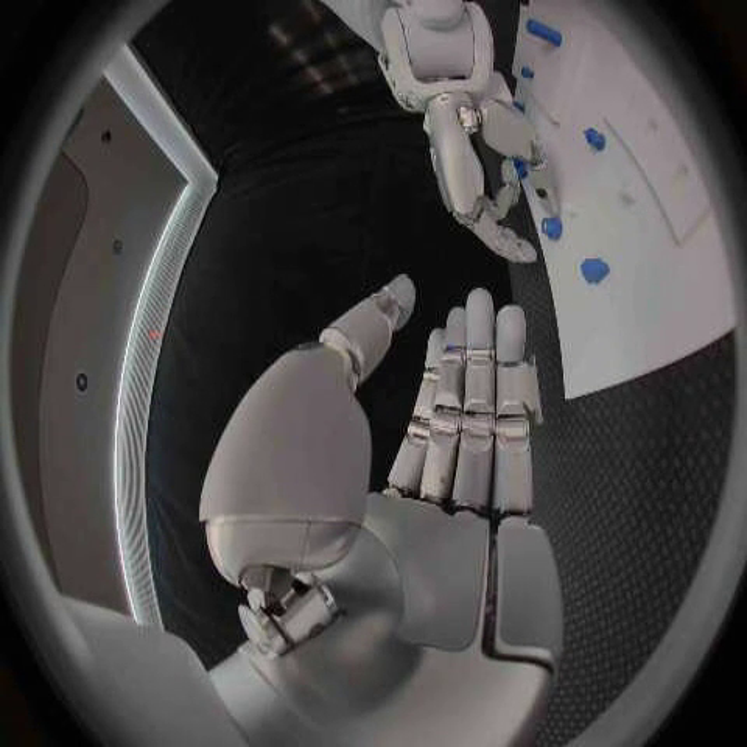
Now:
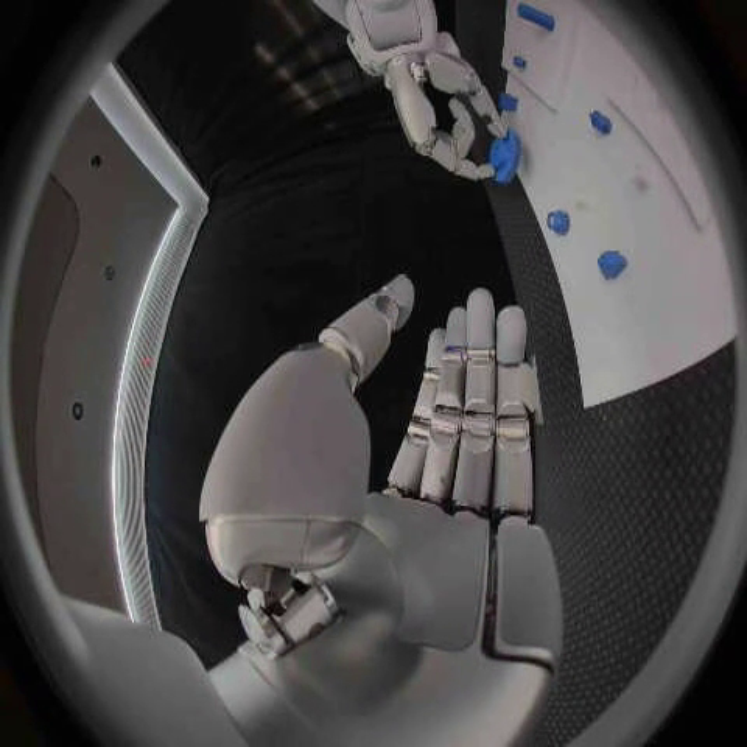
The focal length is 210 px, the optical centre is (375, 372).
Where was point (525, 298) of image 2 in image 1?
[522, 297]
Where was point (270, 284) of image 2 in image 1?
[277, 265]
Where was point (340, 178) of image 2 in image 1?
[350, 164]
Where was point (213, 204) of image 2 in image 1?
[223, 182]
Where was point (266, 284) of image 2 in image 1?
[274, 264]
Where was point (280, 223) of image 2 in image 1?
[290, 205]
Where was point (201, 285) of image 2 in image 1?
[208, 263]
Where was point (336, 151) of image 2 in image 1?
[348, 138]
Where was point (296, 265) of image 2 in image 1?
[304, 248]
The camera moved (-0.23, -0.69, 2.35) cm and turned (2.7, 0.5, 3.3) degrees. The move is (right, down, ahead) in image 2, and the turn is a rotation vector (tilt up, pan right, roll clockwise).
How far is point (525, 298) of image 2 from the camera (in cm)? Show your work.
In image 1: (522, 297)
Lens distortion: too large to triangulate
Depth ≈ 25.0 cm
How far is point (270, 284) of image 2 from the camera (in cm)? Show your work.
In image 1: (277, 265)
Lens distortion: too large to triangulate
Depth ≈ 86.2 cm
